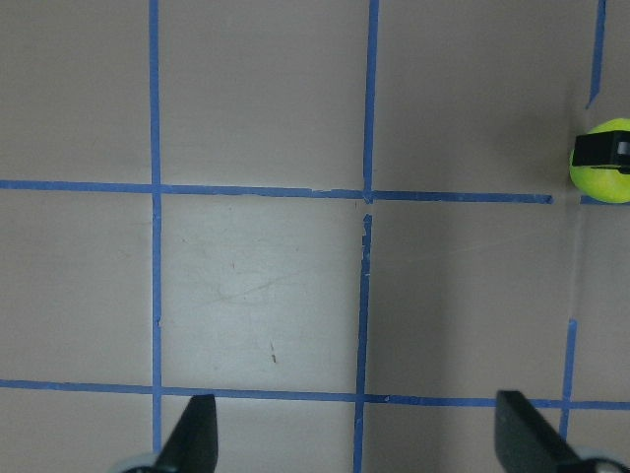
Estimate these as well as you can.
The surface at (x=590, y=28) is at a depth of 0.485 metres.
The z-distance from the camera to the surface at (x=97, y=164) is 0.516 metres.
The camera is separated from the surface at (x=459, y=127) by 0.500 metres.
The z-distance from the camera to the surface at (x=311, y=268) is 0.522 metres.
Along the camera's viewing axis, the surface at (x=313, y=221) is 0.516 metres out.
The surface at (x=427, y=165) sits 0.506 metres from the camera.
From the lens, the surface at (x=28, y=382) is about 0.547 metres away.
